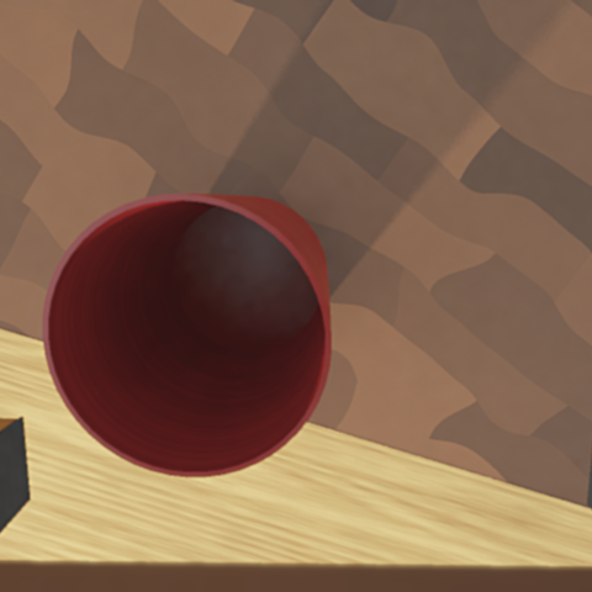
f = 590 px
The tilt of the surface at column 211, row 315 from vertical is 90°.
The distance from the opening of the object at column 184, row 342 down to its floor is 0.090 m.
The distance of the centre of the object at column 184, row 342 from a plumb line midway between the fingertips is 0.032 m.
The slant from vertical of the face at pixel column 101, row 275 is 2°.
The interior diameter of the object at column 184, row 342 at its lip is 0.062 m.
